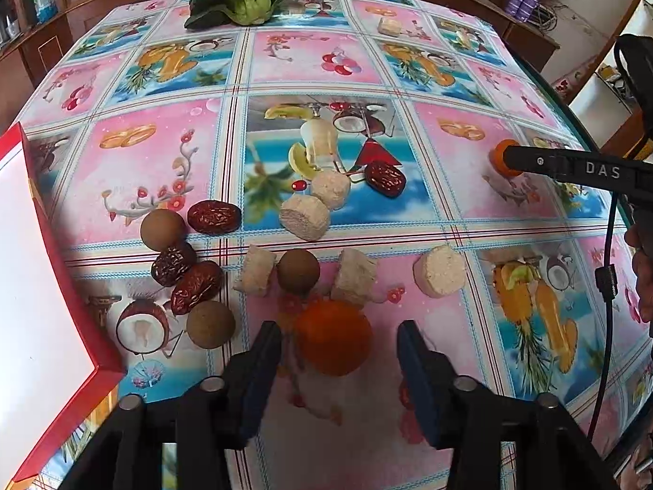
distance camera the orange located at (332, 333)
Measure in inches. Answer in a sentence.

The orange located at (332, 333) appears at a camera distance of 4.5 in.

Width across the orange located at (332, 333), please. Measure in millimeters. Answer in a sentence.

The width across the orange located at (332, 333) works out to 34 mm.

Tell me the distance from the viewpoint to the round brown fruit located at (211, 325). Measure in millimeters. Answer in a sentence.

The estimated depth of the round brown fruit located at (211, 325) from the camera is 118 mm.

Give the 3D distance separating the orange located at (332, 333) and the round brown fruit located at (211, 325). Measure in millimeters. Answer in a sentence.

The vector from the orange located at (332, 333) to the round brown fruit located at (211, 325) has a length of 54 mm.

